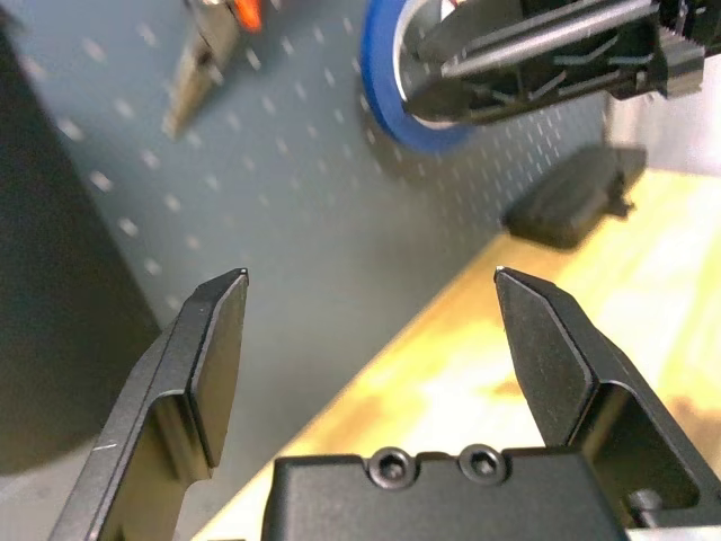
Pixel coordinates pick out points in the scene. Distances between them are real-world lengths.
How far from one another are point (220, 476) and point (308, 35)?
0.963ft

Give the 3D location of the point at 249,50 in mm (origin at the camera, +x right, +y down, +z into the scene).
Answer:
(-60, -120, 238)

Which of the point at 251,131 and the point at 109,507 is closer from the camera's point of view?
the point at 109,507

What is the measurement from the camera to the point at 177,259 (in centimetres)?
23.8

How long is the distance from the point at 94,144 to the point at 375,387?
0.974 feet

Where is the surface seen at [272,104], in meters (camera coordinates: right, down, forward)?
(-0.051, -0.098, 0.258)

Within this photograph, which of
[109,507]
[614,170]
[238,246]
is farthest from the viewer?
[614,170]

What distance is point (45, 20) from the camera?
17.1 cm

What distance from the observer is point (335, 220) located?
0.326 m

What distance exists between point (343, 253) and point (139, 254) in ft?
0.511

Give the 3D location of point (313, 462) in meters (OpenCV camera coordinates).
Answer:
(-0.007, 0.027, 0.063)

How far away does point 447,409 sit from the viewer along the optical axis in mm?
374

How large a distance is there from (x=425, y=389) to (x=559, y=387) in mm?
313

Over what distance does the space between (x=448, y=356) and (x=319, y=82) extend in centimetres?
27.1

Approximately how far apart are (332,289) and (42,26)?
0.753 ft

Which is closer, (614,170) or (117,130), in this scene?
(117,130)

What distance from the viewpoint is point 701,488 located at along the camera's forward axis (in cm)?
6.5

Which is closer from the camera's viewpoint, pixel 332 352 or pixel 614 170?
pixel 332 352

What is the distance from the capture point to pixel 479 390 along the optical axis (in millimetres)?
384

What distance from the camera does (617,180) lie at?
0.626 metres

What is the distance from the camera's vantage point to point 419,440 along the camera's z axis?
0.355 m

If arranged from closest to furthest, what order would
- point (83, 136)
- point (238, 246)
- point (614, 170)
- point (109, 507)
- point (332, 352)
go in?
point (109, 507)
point (83, 136)
point (238, 246)
point (332, 352)
point (614, 170)

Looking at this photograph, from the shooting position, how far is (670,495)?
7.0 centimetres
